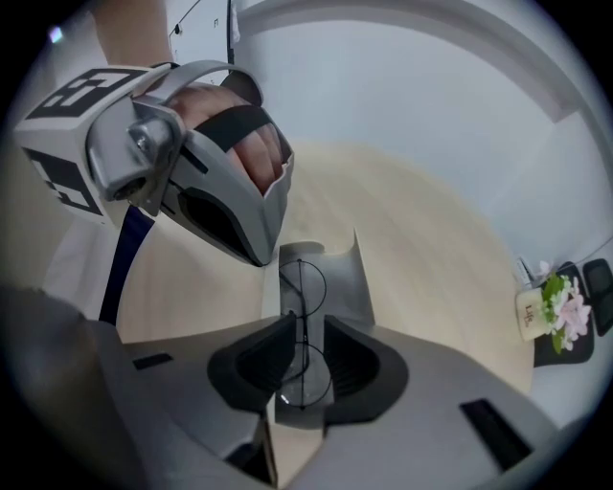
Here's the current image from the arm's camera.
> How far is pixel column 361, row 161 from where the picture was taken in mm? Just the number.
331
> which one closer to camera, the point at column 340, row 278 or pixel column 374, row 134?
point at column 340, row 278
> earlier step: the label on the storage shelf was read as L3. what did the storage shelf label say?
L3
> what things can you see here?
two grippers, a hand, a flower pot, a table, a grey sheet-like piece, a thin dark wire or cord
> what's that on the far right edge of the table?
it's a small pot of pink and white flowers with green leaves.
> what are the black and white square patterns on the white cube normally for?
tracking position with a camera
